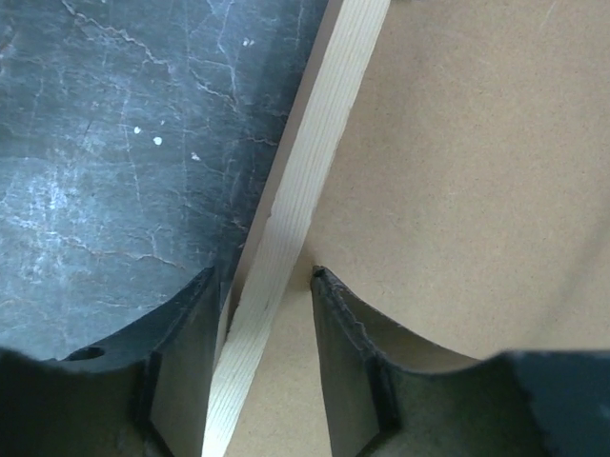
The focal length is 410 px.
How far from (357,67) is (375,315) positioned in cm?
7.8

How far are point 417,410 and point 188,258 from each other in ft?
0.37

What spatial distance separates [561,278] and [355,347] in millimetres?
144

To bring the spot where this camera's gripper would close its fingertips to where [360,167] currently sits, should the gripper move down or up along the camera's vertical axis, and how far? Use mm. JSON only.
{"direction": "up", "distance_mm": 39}

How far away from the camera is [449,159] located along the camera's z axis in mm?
157

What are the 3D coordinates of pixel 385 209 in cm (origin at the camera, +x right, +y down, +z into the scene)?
(2.9, -0.7, 15.5)

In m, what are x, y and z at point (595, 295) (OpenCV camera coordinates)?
(0.127, 0.030, 0.191)

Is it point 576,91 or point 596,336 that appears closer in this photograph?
point 576,91

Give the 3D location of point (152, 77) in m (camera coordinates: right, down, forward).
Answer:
(-0.050, -0.050, 0.132)

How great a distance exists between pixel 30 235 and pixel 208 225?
6.1 cm

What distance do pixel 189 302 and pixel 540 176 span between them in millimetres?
143

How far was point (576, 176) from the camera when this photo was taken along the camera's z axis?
0.566ft

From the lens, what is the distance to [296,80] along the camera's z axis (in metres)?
0.14

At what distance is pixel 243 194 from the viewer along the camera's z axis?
14.9cm

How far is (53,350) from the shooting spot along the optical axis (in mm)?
144

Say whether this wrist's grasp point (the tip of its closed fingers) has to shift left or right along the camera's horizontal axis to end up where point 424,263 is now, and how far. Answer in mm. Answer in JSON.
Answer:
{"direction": "right", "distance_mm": 61}

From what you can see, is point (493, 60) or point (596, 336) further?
point (596, 336)

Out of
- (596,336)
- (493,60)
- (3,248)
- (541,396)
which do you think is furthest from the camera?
(596,336)

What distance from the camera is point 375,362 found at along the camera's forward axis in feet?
0.23

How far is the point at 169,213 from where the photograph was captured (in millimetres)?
144

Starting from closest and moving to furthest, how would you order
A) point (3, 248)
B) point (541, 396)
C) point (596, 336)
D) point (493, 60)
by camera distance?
point (541, 396) < point (3, 248) < point (493, 60) < point (596, 336)

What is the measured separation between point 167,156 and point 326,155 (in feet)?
0.18

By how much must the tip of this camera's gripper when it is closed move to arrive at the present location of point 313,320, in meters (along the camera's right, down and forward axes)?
(0.017, 0.018, 0.010)

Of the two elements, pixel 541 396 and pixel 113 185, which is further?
pixel 113 185

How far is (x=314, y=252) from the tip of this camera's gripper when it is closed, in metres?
0.02

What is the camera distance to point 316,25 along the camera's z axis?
0.466 feet

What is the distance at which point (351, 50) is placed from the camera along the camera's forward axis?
0.426 ft
